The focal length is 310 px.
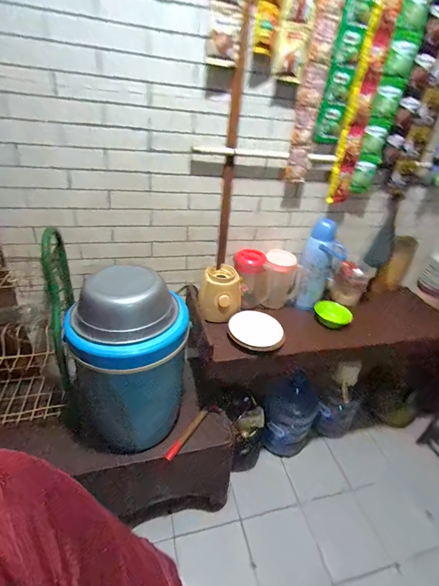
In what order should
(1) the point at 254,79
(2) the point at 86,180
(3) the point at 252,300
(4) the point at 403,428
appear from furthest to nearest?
(4) the point at 403,428
(3) the point at 252,300
(2) the point at 86,180
(1) the point at 254,79

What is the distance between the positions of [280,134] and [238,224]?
33.9 centimetres

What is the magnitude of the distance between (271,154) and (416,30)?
52.4 centimetres

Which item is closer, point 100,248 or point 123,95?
point 123,95

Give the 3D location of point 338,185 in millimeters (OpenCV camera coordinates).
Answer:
(441, -401, 1138)

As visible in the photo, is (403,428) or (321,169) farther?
(403,428)

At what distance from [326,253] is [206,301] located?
512mm

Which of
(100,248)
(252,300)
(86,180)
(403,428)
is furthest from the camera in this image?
(403,428)

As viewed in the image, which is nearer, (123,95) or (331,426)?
(123,95)

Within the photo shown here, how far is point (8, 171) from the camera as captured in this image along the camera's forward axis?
3.173ft

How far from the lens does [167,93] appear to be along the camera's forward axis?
868 millimetres

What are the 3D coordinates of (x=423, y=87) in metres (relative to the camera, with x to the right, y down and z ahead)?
(0.668, -0.675, 1.004)

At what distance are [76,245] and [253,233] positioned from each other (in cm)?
67.0

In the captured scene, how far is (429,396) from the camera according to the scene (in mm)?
1707

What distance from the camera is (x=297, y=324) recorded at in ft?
4.437

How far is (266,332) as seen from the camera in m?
1.113

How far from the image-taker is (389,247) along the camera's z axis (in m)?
1.378

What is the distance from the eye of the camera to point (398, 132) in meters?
1.097

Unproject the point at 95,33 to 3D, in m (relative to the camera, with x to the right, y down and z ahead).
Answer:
(-0.328, -0.683, 0.808)

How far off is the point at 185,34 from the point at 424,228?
1441 millimetres

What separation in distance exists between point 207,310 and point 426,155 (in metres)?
1.030

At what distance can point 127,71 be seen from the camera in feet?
2.864

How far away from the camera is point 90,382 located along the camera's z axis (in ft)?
3.887
